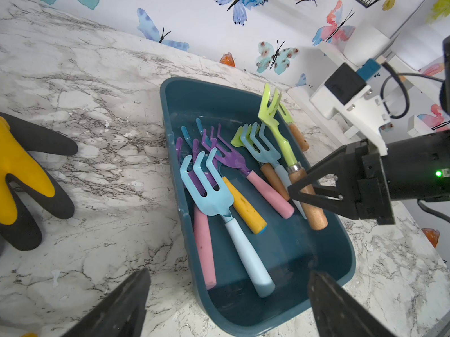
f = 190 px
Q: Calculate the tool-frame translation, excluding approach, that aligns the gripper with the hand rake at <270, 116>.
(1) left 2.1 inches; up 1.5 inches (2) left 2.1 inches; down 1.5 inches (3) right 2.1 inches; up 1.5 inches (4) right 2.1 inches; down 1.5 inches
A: 3
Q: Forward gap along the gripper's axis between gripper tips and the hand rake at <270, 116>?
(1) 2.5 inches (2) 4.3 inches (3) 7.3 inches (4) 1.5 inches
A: 3
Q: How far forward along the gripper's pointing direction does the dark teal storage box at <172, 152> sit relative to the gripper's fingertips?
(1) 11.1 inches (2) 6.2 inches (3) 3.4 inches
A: 2
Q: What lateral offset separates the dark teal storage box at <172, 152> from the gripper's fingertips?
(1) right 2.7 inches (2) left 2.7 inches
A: 2
